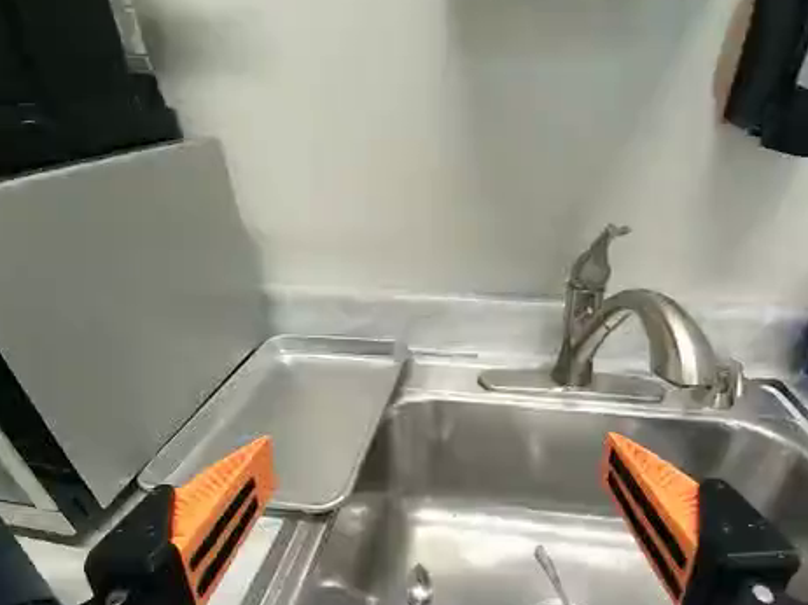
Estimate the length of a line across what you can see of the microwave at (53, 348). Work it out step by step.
Physical span ~ 31.1 cm
Edges: (22, 176), (86, 529)
Apparent span = sqrt((86 - 22)**2 + (529 - 176)**2) = 359 px
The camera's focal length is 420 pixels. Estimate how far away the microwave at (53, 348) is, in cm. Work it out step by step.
Depth = focal length * physical span / apparent span = 420 * 31.1 / 359 = 36.4 cm
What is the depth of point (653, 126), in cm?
52.1
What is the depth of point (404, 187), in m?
0.60
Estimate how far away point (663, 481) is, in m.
0.14
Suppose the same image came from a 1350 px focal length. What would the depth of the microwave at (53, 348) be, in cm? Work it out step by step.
Depth = focal length * physical span / apparent span = 1350 * 31.1 / 359 = 116.9 cm
